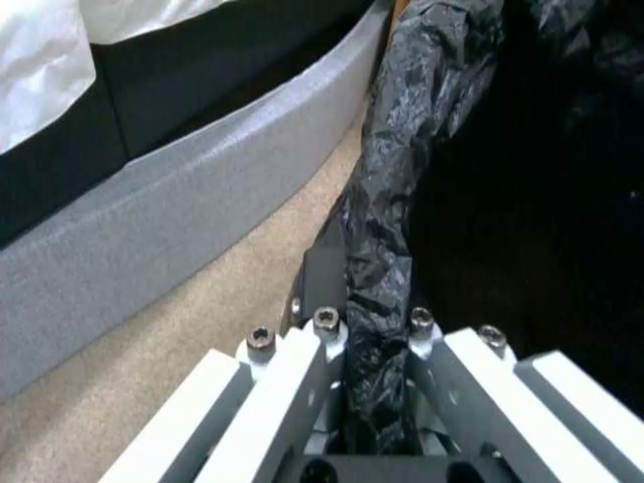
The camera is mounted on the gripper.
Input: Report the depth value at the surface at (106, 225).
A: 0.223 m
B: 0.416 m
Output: B
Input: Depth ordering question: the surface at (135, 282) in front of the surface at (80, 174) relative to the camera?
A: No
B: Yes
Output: A
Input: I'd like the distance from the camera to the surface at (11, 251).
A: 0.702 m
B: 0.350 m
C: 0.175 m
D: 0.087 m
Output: B
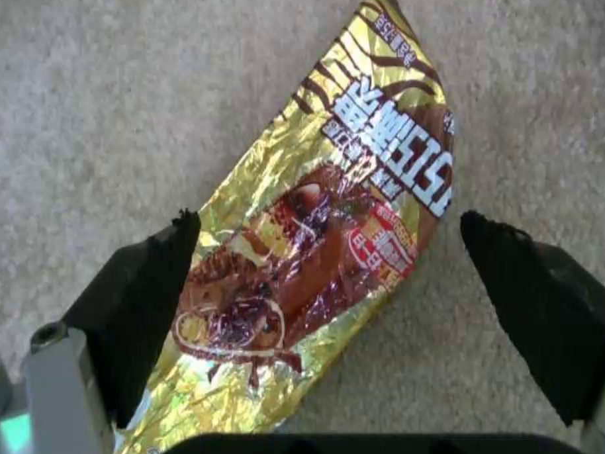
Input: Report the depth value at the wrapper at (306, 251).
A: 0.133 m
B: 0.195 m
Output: A
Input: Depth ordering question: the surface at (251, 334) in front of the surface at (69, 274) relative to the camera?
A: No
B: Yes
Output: B
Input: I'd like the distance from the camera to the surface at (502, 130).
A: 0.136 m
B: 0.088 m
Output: A
